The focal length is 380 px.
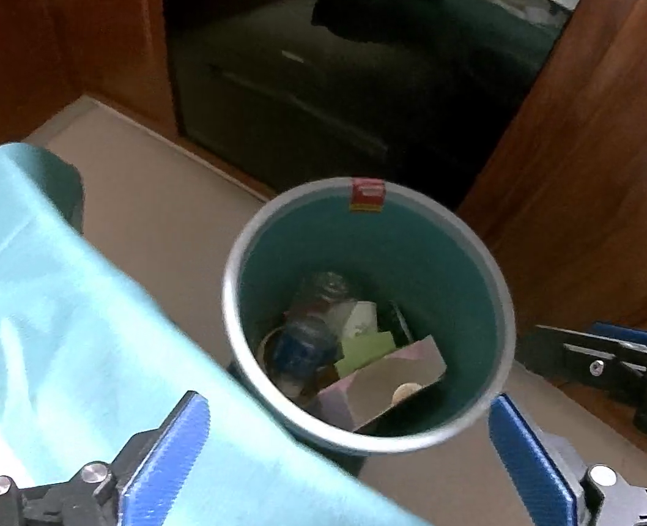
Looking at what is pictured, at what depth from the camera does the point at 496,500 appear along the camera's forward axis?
0.524 m

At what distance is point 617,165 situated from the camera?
29.8 cm

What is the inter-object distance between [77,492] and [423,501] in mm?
627

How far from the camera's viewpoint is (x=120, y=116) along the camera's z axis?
0.906 metres

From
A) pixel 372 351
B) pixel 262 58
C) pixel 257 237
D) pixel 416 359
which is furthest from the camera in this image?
pixel 262 58

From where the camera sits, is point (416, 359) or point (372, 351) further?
point (372, 351)

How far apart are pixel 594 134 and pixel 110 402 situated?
459 mm

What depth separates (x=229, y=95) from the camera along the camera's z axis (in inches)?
23.99

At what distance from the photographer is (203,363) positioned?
0.606ft

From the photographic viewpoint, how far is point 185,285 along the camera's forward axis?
2.238 ft

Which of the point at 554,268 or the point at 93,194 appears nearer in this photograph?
the point at 554,268

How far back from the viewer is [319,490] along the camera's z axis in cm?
15.2

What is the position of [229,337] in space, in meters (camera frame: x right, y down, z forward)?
(-0.061, 0.047, 0.234)

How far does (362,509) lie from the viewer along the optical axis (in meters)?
0.148

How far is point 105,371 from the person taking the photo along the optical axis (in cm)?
16.7

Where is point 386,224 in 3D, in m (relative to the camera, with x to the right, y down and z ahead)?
(0.061, -0.038, 0.361)

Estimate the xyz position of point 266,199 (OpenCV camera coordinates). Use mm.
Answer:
(-117, -133, 764)

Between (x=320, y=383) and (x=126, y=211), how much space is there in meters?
0.607

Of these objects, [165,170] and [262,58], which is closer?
[262,58]

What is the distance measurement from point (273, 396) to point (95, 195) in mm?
787

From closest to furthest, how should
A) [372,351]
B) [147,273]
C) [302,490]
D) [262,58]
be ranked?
[302,490], [372,351], [262,58], [147,273]

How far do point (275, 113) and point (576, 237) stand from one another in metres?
0.483

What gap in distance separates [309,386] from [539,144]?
0.376 m
